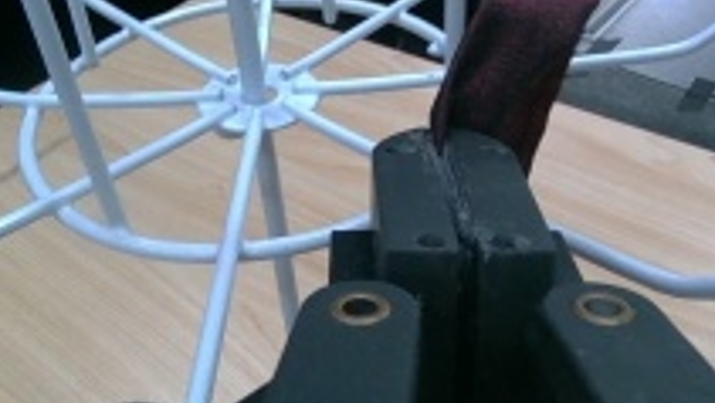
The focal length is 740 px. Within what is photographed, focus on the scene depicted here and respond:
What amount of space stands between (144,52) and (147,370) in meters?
0.302

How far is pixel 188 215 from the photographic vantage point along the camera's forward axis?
1.427ft

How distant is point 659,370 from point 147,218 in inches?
15.84

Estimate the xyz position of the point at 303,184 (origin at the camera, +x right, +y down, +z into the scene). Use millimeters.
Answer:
(-32, -11, 447)

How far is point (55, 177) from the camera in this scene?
1.546ft

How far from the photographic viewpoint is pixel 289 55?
1.831ft

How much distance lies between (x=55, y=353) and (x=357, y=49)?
30.5 cm

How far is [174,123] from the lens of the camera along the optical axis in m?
0.504

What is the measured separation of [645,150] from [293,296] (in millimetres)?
312

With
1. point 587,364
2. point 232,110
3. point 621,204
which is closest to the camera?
point 587,364

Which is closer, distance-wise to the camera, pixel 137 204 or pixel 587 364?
pixel 587 364

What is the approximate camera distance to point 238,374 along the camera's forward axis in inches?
13.87

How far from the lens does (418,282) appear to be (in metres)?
0.081

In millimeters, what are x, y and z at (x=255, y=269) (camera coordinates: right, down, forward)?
(-54, 36, 400)

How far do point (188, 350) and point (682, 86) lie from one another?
148.3 centimetres

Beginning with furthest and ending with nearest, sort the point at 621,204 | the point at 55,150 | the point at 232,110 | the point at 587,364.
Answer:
the point at 55,150 > the point at 621,204 > the point at 232,110 > the point at 587,364

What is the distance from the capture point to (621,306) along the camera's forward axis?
0.072 metres

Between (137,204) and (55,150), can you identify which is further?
(55,150)

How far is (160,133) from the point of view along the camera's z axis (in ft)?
1.630

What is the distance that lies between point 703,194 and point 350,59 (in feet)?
0.864

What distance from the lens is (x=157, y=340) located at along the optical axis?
1.215ft

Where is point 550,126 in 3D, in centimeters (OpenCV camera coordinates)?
(12.5, -4.8, 46.9)

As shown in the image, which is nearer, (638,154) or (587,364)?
(587,364)
